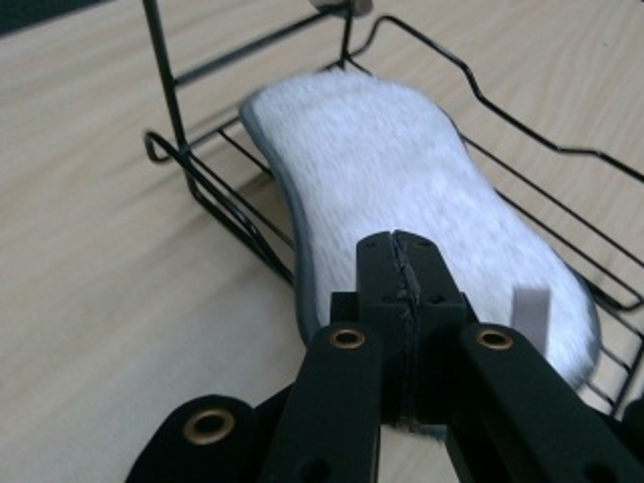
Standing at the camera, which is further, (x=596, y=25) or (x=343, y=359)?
(x=596, y=25)

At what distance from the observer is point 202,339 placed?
18.1 centimetres

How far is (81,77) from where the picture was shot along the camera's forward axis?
0.829 feet

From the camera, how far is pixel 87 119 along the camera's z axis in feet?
0.777

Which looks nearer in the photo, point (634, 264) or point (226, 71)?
point (634, 264)

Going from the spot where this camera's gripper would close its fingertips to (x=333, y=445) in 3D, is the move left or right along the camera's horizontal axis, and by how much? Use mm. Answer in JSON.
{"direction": "left", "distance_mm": 17}

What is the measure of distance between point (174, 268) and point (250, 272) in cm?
3.3

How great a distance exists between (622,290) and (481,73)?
0.570 feet

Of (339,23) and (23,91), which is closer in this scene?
(23,91)

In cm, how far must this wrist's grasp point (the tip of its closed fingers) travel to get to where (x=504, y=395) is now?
5.7

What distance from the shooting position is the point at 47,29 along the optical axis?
270 mm

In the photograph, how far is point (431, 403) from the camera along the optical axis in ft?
0.252

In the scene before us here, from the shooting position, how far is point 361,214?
0.145 metres

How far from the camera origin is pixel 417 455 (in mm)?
165

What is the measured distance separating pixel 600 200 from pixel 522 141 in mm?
59

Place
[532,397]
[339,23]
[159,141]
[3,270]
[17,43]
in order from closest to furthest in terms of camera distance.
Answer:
[532,397], [159,141], [3,270], [17,43], [339,23]

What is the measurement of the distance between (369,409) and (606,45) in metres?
0.412

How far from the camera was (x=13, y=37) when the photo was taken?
0.263m

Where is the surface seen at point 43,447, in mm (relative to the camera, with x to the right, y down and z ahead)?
(-95, 71, 157)

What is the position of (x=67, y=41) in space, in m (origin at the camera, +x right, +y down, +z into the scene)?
(-0.149, -0.118, 0.267)

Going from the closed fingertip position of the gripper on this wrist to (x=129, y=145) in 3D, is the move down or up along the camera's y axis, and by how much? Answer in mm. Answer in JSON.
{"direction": "up", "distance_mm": 57}

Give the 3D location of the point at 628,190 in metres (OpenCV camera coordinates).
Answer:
(0.190, -0.032, 0.256)

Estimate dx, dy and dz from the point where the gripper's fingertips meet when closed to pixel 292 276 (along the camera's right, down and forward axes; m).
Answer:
(-0.031, 0.008, 0.086)

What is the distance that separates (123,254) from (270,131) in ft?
0.284

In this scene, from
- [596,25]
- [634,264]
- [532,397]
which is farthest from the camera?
[596,25]

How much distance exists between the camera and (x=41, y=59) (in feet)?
0.841

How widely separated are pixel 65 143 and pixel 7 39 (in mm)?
91
